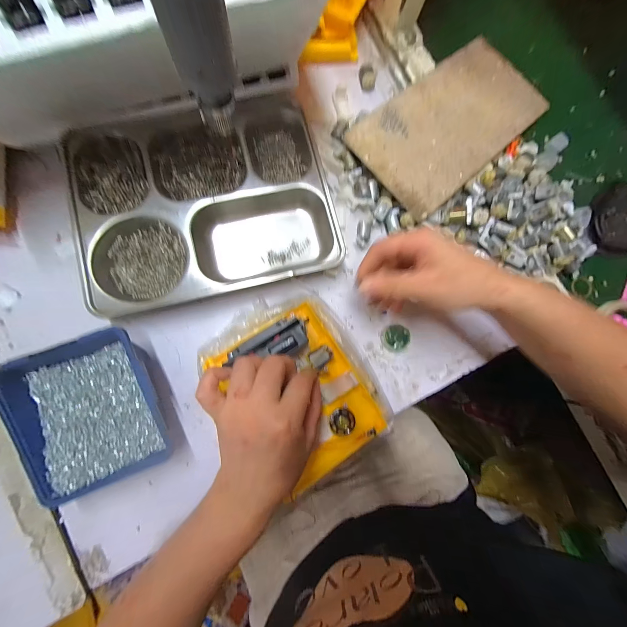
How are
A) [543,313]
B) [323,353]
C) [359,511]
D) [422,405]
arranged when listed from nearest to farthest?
[543,313] < [323,353] < [359,511] < [422,405]

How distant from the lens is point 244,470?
0.675 feet

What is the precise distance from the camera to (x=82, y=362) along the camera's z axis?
27.3 centimetres

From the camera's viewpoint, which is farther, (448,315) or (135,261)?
(448,315)

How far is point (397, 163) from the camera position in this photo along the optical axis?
1.104 feet

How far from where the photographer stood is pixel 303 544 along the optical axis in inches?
13.65

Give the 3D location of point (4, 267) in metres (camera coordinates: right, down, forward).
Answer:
(-0.354, -0.053, 0.306)

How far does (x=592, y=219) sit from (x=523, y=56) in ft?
0.908

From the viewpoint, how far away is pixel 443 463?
15.70 inches

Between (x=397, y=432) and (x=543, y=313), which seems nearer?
(x=543, y=313)

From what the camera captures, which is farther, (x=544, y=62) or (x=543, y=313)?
(x=544, y=62)

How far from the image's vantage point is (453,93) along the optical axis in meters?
0.365

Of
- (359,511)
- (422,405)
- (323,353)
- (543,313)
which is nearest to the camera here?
(543,313)

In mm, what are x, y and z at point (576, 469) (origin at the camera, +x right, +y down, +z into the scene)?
(657, 389, 666)

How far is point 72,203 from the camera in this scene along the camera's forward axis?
0.944 feet

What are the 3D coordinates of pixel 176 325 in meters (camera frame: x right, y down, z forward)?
(-0.165, 0.014, 0.321)

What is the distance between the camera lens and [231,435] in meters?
0.212

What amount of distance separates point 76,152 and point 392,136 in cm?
36.7

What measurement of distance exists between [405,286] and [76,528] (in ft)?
1.383

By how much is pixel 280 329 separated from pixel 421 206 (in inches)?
9.14

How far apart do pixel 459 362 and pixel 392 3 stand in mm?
486

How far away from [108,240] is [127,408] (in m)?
0.185

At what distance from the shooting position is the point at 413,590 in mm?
182
